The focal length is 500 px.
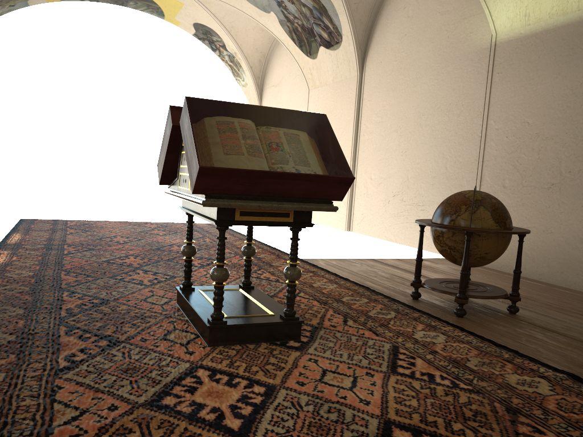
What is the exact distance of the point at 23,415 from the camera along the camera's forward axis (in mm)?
2728

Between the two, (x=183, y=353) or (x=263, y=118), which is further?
(x=263, y=118)

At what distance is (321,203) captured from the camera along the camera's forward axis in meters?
4.06

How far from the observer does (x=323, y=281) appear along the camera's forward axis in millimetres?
6746

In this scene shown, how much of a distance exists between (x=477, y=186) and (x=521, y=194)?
103cm

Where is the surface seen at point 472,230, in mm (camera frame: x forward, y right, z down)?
(5346, 1920, 23)

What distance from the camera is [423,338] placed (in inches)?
180

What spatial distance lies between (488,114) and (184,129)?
7.00m

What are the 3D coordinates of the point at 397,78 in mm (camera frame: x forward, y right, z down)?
(11999, 2510, -3562)

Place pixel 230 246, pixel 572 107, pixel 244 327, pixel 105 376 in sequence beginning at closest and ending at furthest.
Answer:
pixel 105 376
pixel 244 327
pixel 572 107
pixel 230 246

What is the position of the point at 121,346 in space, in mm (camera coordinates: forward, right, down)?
(3857, -1299, 899)

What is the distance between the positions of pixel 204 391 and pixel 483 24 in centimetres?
900

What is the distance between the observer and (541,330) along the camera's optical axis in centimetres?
521

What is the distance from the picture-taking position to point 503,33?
352 inches

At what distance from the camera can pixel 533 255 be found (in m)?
8.26

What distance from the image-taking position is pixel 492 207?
557cm

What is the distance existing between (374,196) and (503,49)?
188 inches

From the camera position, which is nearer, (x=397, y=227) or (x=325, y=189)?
(x=325, y=189)

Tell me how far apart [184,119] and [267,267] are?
388cm

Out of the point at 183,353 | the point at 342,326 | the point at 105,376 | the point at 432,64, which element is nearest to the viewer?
the point at 105,376

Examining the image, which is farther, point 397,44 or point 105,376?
point 397,44

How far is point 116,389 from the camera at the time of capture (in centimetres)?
311

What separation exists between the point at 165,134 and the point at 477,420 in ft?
11.6
